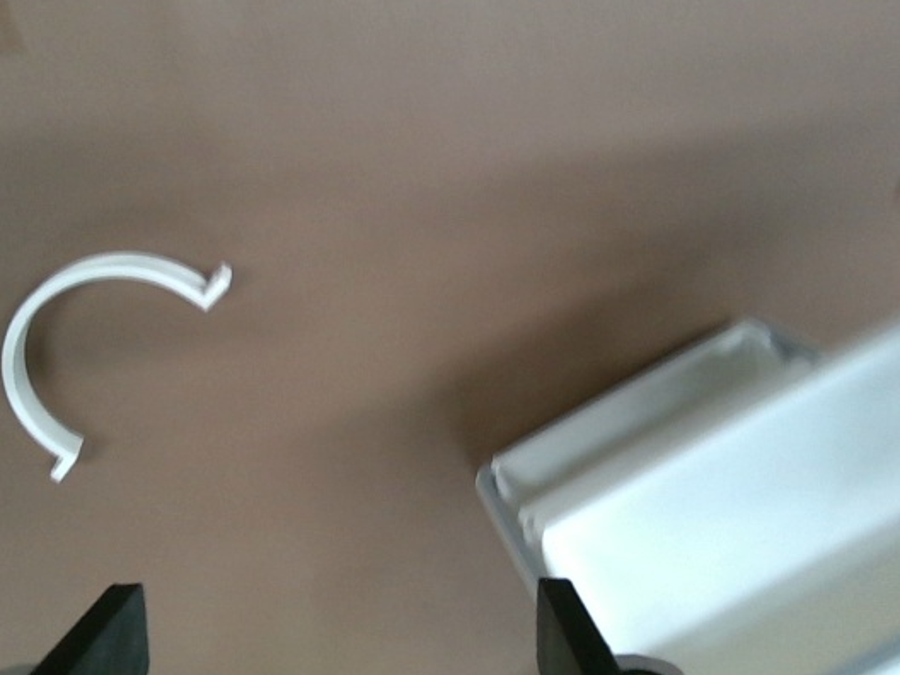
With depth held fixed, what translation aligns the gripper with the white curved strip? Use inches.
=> left 5.8 and up 3.4
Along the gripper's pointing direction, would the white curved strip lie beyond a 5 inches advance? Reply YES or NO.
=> YES
